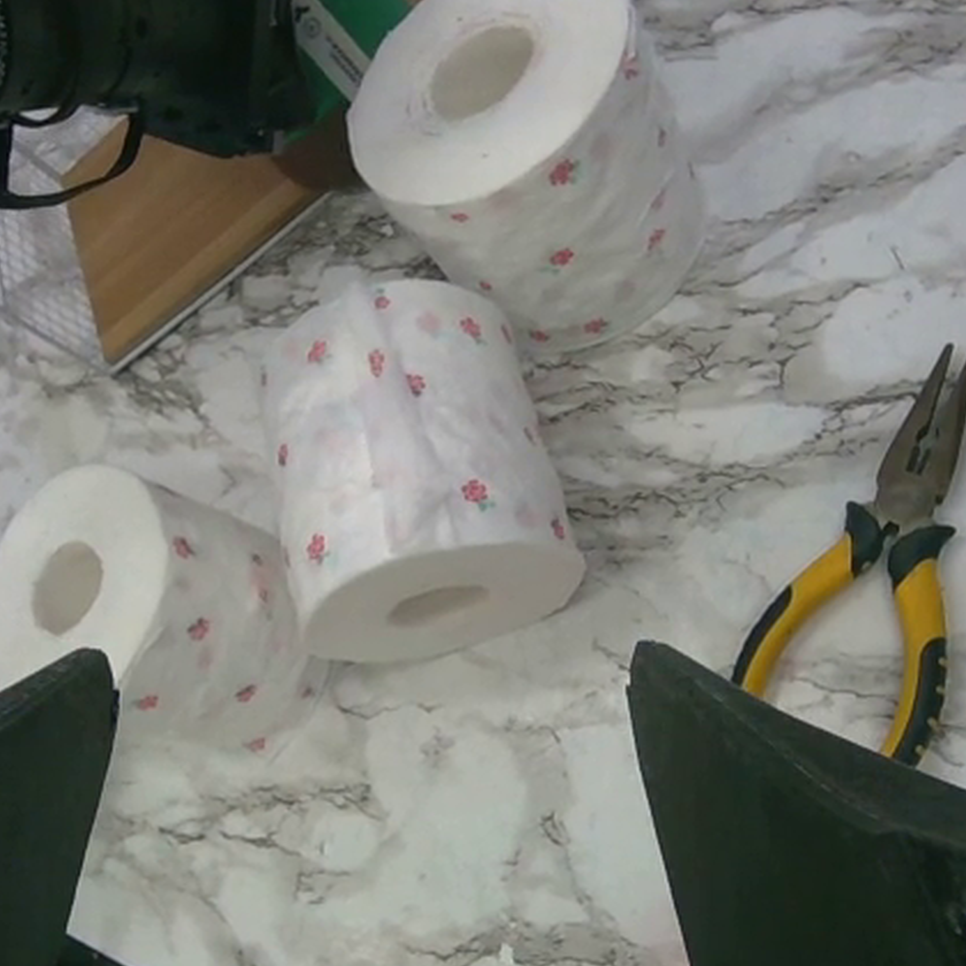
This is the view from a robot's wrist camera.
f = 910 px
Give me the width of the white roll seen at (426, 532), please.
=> 99 mm
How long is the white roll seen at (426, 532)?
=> 151 mm
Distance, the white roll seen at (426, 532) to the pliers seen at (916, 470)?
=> 172 mm
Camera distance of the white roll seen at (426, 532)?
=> 295 mm
